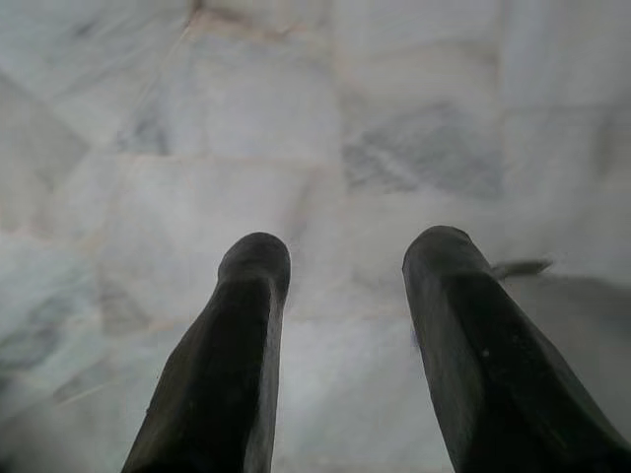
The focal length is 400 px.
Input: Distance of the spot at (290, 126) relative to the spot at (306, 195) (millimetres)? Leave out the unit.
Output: 113
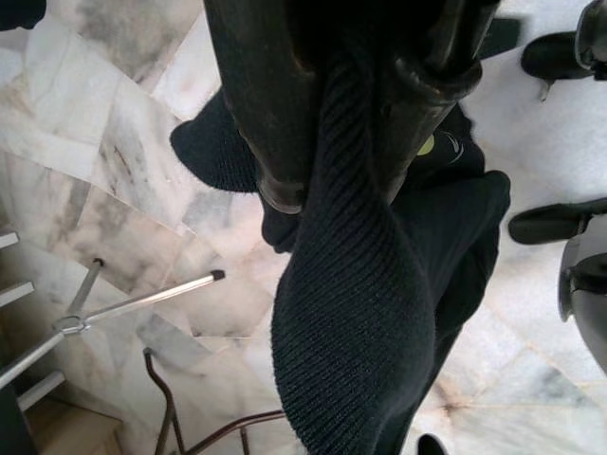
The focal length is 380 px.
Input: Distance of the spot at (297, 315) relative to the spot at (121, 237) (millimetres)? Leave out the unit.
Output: 1133
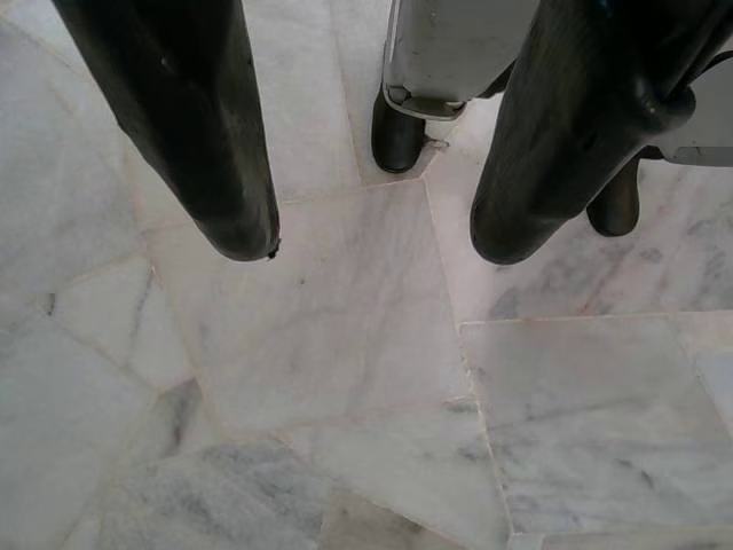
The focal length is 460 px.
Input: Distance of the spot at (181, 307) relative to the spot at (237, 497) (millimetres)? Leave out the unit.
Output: 292
